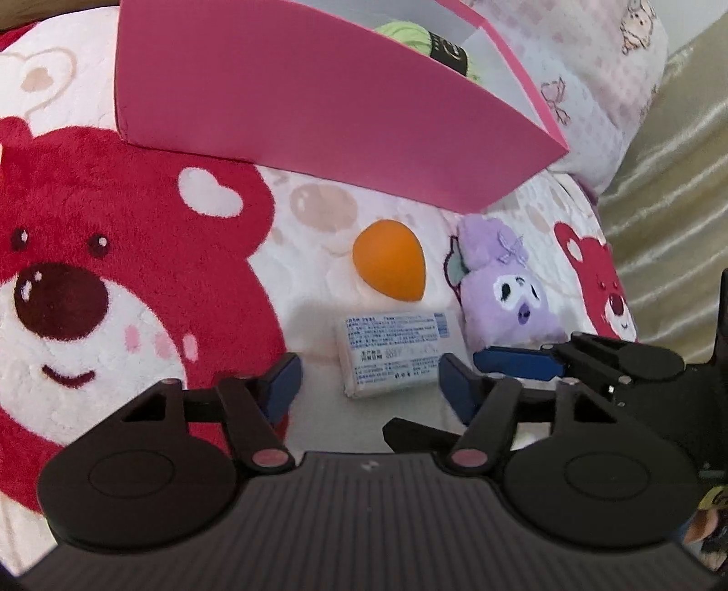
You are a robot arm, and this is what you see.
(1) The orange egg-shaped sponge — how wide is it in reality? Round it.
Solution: 4 cm
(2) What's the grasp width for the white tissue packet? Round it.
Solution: 4 cm
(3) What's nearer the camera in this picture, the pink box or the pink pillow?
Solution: The pink box
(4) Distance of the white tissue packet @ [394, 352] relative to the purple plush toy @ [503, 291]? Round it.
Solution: 10 cm
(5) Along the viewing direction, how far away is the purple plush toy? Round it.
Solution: 22 cm
